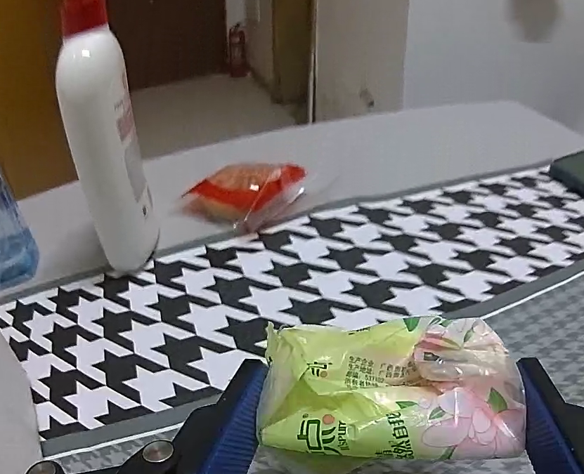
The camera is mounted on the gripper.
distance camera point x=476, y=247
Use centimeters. 25.9 cm
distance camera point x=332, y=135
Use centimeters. 41.5 cm
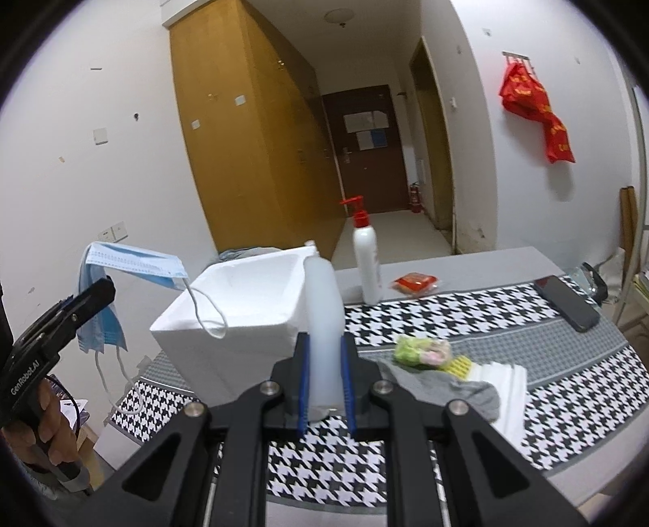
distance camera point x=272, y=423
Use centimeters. 6.5 cm
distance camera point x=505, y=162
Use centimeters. 97.4 cm
